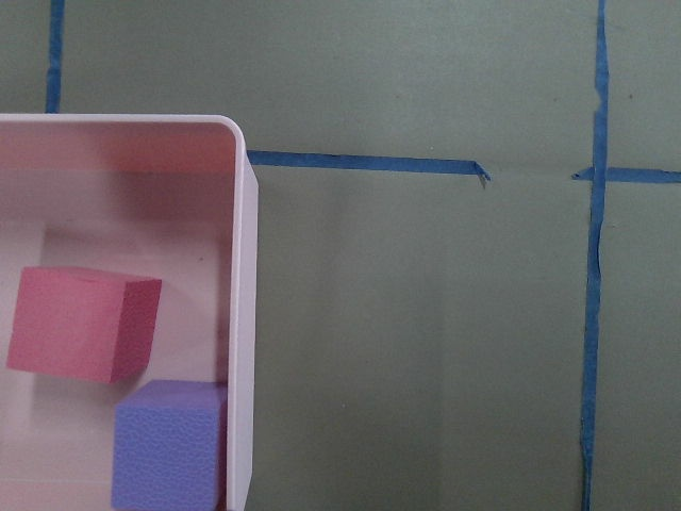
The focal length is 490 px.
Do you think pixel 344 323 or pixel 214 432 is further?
pixel 344 323

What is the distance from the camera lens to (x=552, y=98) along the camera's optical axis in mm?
358

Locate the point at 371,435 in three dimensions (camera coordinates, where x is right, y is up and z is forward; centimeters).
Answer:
(2.1, -13.0, 35.3)

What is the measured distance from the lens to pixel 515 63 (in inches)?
14.13

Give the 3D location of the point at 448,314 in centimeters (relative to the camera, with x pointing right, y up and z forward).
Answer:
(7.7, -4.4, 35.5)

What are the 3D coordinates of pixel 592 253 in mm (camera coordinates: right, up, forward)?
(181, 0, 356)

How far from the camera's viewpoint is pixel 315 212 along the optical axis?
13.99 inches

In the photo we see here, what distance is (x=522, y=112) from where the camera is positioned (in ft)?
1.18

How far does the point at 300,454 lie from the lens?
351 millimetres

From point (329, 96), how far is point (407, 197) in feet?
0.30

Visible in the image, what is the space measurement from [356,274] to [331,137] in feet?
0.33

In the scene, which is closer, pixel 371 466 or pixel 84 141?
pixel 84 141

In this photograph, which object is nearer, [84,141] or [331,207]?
[84,141]

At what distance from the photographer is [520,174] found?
357 millimetres

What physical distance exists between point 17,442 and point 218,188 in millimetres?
230

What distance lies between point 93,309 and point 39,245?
100 mm

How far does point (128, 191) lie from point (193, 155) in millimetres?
74

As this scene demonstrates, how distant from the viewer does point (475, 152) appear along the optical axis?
357 millimetres

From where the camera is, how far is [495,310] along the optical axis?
1.165 ft

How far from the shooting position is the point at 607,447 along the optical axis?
0.35 meters

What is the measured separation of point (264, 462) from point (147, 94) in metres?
0.28
